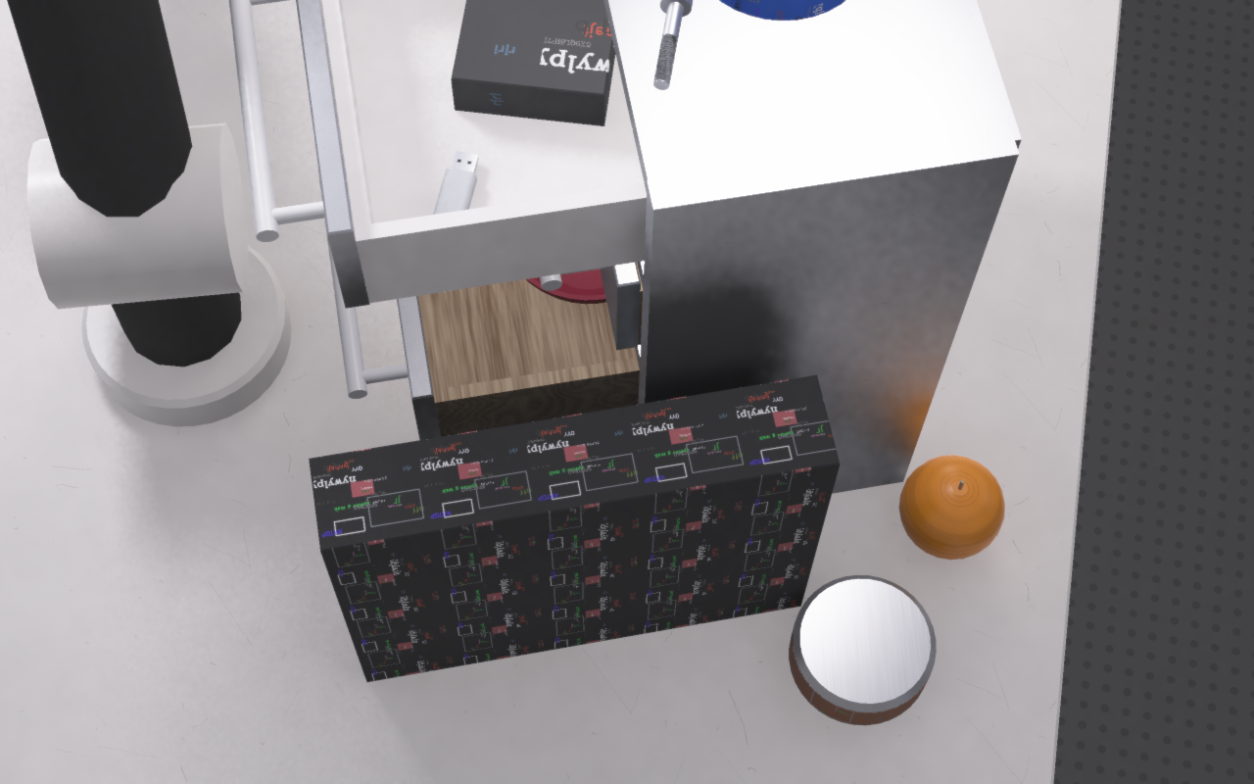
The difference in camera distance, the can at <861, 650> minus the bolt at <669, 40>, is 23.9 cm.
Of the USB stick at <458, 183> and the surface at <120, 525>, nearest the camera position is the USB stick at <458, 183>.
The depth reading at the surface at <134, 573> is 118.8 cm.
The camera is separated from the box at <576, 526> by 100.0 cm.
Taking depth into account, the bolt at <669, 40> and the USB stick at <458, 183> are 13.8 cm apart.
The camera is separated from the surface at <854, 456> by 116.9 cm.
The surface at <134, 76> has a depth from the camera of 101.4 cm.
